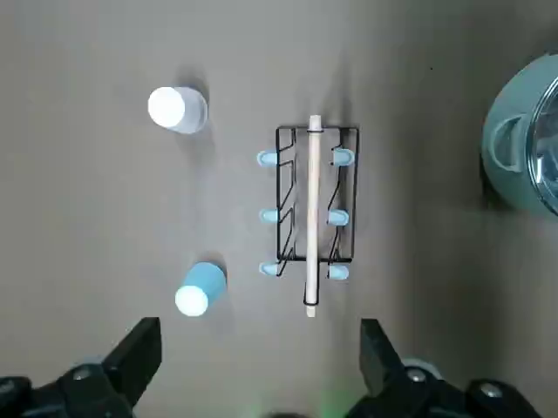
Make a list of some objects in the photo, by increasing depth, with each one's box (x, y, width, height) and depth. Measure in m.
- white cup: [148, 87, 60, 47]; 0.488 m
- blue cup: [175, 262, 52, 55]; 0.565 m
- black wire cup rack: [258, 125, 102, 155]; 0.588 m

